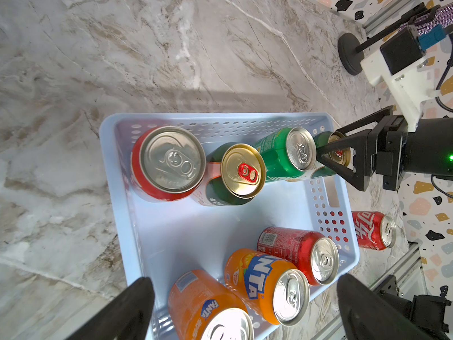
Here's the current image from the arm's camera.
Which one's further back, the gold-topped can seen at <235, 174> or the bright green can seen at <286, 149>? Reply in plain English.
The bright green can.
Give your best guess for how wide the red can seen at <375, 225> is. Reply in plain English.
About 7.2 centimetres, judging by the image.
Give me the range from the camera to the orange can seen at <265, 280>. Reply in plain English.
20.8 centimetres from the camera.
